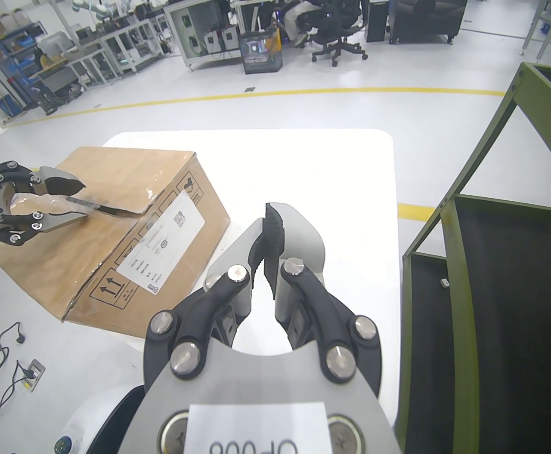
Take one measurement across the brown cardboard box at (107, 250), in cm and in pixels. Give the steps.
Actual size: about 23.8 cm
Endpoints: (59, 318), (179, 151)
Size in the image = sqrt((179 - 59)^2 + (318 - 151)^2) = 206 px
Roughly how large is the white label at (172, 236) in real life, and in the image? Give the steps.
Actual size: about 12.9 cm
Endpoints: (135, 282), (196, 208)
Size in the image = sqrt((196 - 135)^2 + (282 - 208)^2) = 96 px
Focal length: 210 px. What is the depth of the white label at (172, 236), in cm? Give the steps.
Distance from the camera = focal length * actual size / size in the image = 210 * 12.9 / 96 = 28.2 cm
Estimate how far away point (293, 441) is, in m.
0.043
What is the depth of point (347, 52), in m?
2.439
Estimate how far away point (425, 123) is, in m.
1.417
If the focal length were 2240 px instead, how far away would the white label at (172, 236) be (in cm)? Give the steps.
Distance from the camera = focal length * actual size / size in the image = 2240 * 12.9 / 96 = 301.0 cm
